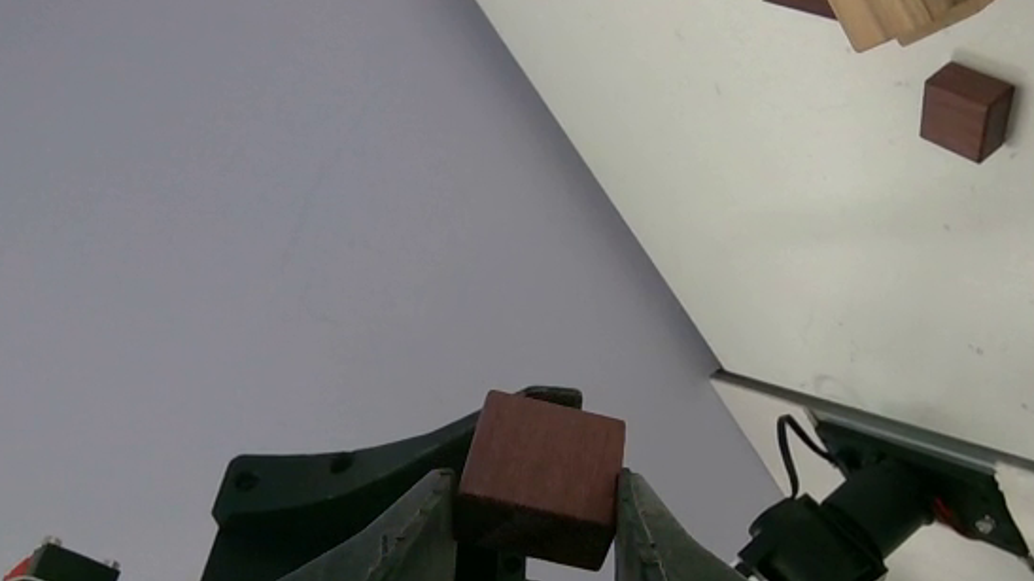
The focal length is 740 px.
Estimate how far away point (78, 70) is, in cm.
65.3
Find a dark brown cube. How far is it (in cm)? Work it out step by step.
Location: (541, 470)
Edges: (527, 555), (557, 406)
Size in pixels = √((557 - 527)² + (555 - 406)²) = 152 px
True size ≈ 3.1 cm
Depth = focal length · true size / size in pixels = 740 · 3.1 / 152 = 15.1 cm
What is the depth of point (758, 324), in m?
0.640
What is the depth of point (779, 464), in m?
0.834
